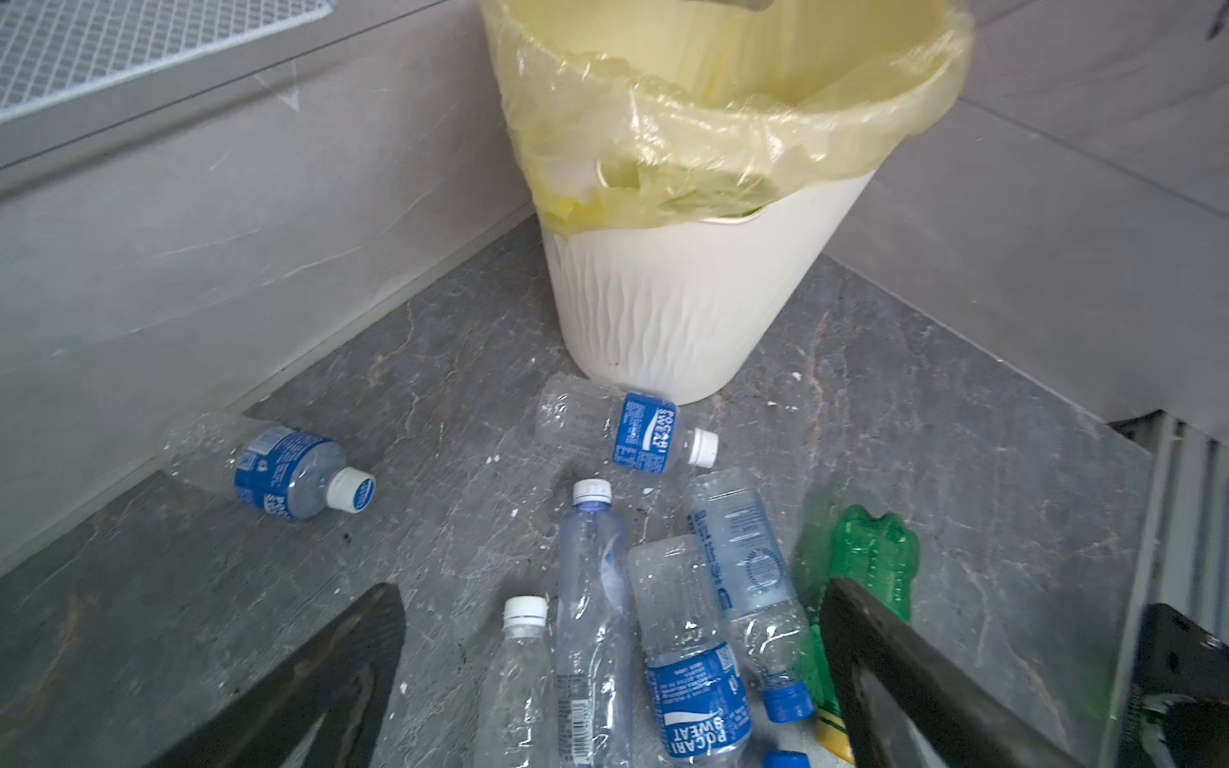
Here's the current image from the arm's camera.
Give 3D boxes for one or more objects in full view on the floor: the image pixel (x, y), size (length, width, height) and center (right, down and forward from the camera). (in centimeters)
- clear plastic bottle: [273, 468], [16.1, 5.6, 6.3], [-27.9, 7.0, 36.5] cm
- clear plastic bottle: [642, 432], [15.7, 5.4, 6.5], [1.0, 4.6, 39.4] cm

